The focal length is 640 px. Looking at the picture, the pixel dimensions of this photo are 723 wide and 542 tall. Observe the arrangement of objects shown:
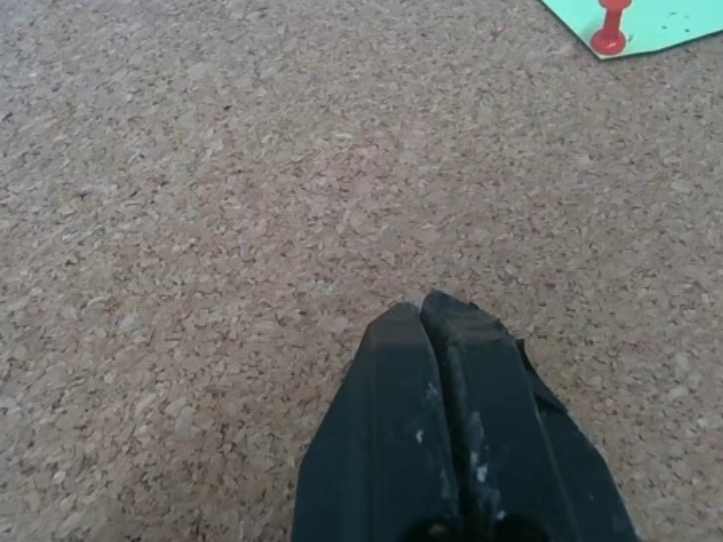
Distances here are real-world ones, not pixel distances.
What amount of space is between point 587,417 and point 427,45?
9.4 cm

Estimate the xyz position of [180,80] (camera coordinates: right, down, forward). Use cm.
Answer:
(-4.1, -4.3, 14.2)

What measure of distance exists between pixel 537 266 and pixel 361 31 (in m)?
0.076

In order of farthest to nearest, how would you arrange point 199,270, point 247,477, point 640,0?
point 640,0 > point 199,270 > point 247,477

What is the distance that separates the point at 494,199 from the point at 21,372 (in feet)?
0.290

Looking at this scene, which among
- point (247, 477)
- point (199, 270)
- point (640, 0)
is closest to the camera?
point (247, 477)

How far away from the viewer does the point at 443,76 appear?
14.2 centimetres

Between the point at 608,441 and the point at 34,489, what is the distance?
0.085 meters

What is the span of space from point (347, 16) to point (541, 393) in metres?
0.112

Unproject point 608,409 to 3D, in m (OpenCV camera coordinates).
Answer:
(0.038, 0.022, 0.098)

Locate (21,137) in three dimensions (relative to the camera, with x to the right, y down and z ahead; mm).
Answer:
(-71, -28, 133)

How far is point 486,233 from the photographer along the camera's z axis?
117mm

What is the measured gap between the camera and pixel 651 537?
0.285ft

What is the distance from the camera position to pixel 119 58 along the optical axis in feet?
0.483

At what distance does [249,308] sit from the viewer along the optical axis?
4.29 inches

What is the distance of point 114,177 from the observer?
12.6 cm

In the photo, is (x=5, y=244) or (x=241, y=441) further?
(x=5, y=244)

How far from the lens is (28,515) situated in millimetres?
90

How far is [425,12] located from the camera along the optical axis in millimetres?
156

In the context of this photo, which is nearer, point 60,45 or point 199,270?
point 199,270

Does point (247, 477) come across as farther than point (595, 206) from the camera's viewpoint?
No

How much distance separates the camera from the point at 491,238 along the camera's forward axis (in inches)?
4.59

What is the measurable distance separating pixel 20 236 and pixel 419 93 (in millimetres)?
86
